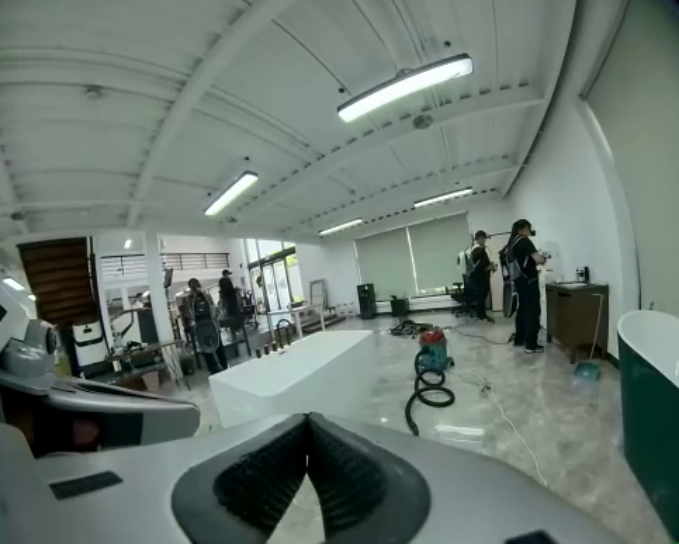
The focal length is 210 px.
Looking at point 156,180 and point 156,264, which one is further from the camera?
point 156,264

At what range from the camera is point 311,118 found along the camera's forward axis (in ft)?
7.321

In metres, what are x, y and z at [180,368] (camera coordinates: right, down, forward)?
(-2.860, 1.690, 2.922)

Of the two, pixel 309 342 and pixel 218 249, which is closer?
pixel 309 342

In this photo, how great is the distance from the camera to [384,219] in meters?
6.196

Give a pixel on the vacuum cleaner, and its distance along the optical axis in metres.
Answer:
(432, 353), 2.233 metres

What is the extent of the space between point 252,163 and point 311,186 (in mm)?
1315

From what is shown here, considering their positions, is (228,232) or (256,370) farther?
(228,232)

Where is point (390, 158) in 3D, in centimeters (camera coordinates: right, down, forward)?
(85.7, -188.5, 341.6)

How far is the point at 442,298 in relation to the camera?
5698mm

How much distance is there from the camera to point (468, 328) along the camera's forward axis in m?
3.713

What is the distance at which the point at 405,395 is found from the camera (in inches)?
70.70

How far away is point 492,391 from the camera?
156.3 centimetres

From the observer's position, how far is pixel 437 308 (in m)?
5.751

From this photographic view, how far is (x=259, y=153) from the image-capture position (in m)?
2.591

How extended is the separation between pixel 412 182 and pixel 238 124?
11.600ft

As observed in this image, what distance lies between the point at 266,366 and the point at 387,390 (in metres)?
1.261

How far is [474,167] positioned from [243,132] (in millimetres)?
4056
